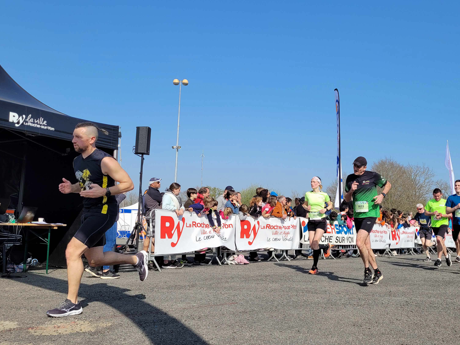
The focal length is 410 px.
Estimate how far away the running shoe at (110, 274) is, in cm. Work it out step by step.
Opposite edges: (100, 276), (120, 276)
True size parallel to the image plane ≈ 37.3 cm
Apparent size = 120 - 100 = 20 px
Depth = focal length * true size / apparent size = 410 * 37.3 / 20 = 764.6 cm
